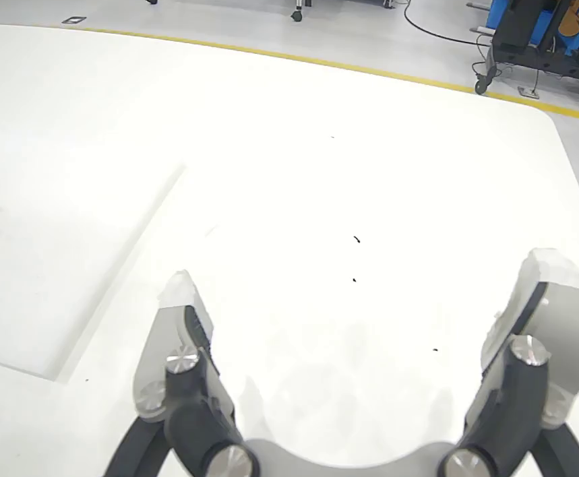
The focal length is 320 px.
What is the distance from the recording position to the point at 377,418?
7.30 inches

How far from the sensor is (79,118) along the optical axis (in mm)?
365

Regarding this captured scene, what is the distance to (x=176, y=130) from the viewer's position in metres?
0.351

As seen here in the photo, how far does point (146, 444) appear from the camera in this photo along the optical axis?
8.1 centimetres

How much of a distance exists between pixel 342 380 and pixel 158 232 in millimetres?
183

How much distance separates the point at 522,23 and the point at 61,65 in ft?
7.443

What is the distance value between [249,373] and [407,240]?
0.162 m

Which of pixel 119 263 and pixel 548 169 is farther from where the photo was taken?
pixel 548 169

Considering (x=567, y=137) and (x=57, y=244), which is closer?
(x=57, y=244)

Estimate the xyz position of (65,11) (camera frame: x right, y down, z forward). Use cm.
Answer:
(-160.6, -163.4, 246.2)

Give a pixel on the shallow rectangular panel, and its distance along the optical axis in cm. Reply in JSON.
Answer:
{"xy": [37, 291], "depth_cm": 24.3}

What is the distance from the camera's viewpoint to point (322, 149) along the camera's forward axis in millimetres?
333

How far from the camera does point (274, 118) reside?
0.364 meters

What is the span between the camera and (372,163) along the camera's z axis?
320 millimetres

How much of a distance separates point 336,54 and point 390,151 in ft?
6.696

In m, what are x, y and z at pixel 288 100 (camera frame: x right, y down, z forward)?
(0.001, -0.163, 0.387)

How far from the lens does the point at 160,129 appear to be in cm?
35.2

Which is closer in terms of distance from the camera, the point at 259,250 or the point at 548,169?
the point at 259,250
